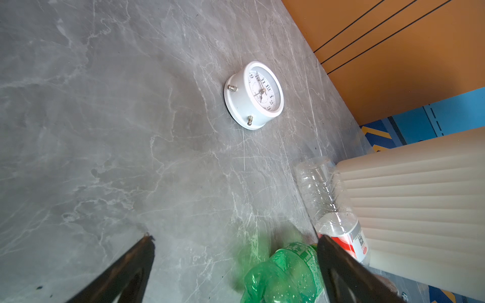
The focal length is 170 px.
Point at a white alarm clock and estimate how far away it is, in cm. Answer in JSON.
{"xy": [253, 93], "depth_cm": 24.0}
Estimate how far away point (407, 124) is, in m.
0.495
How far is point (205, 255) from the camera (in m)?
0.193
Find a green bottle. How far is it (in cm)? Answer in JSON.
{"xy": [285, 279], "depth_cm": 17.5}
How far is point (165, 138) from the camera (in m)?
0.196
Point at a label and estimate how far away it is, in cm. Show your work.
Location: (352, 241)
Opposite edges: (347, 233), (363, 259)
Apparent span = √((363 - 347)² + (259 - 233)²) = 31 px
Physical span ≈ 4.8 cm
Distance = focal length × physical span / apparent span = 170 × 4.8 / 31 = 26.3 cm
